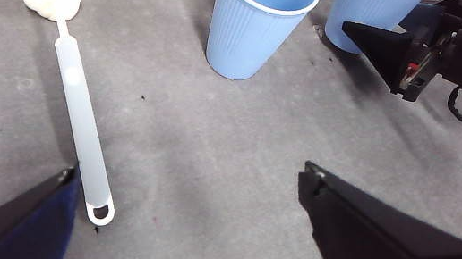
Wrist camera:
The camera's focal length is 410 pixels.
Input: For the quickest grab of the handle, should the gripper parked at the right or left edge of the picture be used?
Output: Left
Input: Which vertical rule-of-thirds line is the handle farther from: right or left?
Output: Right
